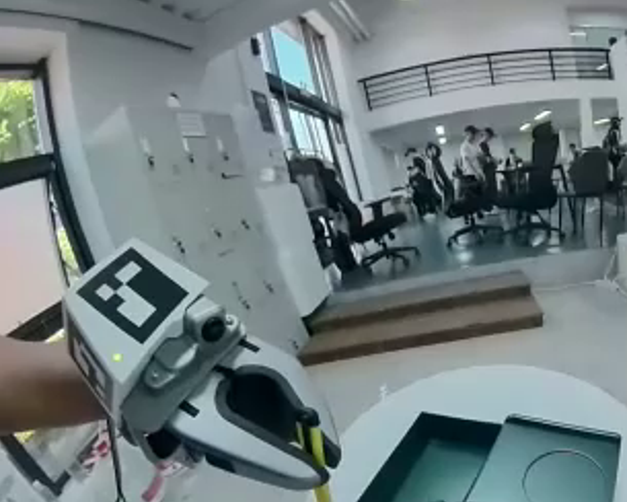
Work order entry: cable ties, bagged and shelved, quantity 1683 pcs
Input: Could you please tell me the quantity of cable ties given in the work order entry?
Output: 1683 pcs
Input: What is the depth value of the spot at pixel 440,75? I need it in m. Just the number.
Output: 5.99
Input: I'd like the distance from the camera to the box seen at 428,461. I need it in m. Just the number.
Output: 0.39
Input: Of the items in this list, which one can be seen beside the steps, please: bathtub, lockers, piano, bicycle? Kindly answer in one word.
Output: Lockers
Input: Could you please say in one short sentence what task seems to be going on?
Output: A hand-held gripper seems to be holding a yellow item near a table with a dark green open box.
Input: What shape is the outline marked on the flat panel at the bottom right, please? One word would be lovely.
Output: Circle
